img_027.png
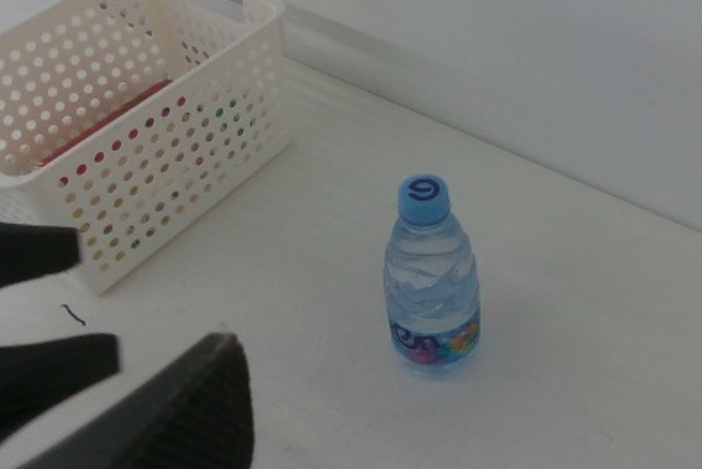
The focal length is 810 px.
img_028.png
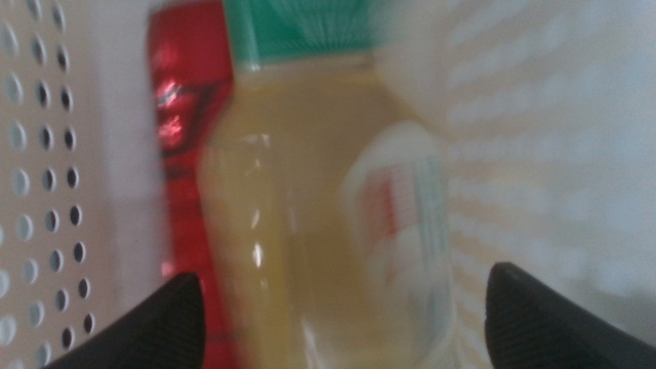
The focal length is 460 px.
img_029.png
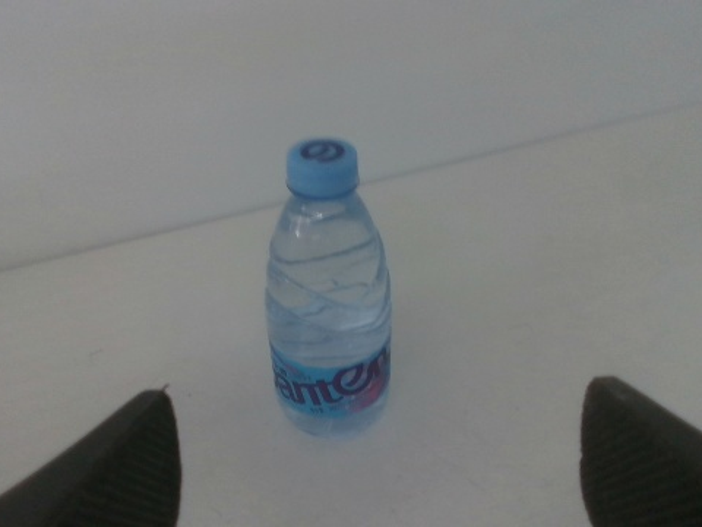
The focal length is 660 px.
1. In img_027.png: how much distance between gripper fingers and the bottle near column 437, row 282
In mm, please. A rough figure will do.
About 389mm
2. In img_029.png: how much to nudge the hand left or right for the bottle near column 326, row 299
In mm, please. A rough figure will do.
Left: 18mm
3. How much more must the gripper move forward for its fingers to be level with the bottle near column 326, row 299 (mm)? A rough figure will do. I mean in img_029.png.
About 185mm
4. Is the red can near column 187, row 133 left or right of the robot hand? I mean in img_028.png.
Left
